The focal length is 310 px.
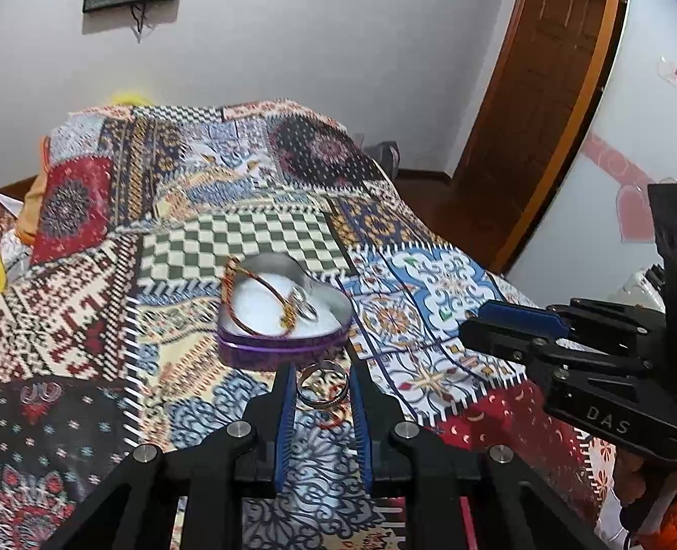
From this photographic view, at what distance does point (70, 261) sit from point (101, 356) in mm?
120

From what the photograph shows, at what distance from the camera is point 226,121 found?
2.244 feet

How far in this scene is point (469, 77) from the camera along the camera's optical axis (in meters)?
1.663

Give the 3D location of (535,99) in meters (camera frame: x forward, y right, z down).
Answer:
(1.383, 1.197, -1.076)

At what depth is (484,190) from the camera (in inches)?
74.72

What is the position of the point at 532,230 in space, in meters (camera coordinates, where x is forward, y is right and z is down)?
(1.098, 0.797, -0.193)

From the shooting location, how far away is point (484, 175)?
1.886 meters

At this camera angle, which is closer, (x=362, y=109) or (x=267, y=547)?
(x=267, y=547)

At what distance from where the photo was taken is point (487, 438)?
0.546ft

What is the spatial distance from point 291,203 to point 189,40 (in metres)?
1.211

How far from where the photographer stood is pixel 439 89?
166.0 centimetres

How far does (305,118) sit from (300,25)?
2.762 feet

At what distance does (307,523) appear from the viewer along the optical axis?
119 millimetres

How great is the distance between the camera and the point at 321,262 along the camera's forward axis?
0.314 meters

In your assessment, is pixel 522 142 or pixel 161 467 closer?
pixel 161 467

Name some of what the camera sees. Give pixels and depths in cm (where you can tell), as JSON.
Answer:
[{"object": "small ring", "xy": [306, 305]}, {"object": "purple heart-shaped tin", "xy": [283, 343], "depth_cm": 19.4}, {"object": "red-gold bangle", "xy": [253, 295]}, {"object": "wooden door", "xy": [542, 92], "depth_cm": 132.2}, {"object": "patchwork bedspread", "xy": [243, 239], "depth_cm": 30.8}, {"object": "wide silver ring", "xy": [324, 386]}]

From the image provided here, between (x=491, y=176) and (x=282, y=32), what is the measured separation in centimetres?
153.2

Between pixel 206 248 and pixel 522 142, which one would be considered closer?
pixel 206 248
